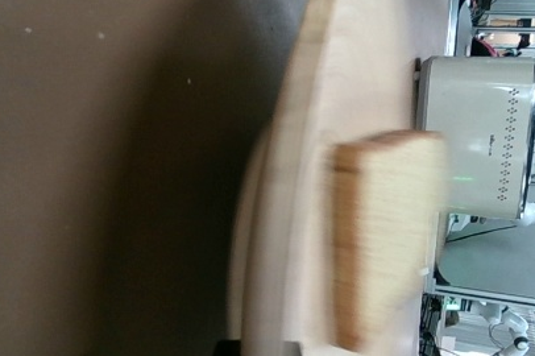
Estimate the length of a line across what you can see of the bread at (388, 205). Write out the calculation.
True span ≈ 8.1 cm
Edges: (388, 132), (388, 323)
Apparent span = 323 - 132 = 191 px
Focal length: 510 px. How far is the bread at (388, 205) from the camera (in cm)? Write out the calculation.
Distance = focal length × true span / apparent span = 510 × 8.1 / 191 = 21.6 cm
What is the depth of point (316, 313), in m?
0.17
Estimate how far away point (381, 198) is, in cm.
19.2
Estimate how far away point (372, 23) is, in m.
0.20
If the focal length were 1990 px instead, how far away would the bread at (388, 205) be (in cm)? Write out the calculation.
Distance = focal length × true span / apparent span = 1990 × 8.1 / 191 = 84.4 cm
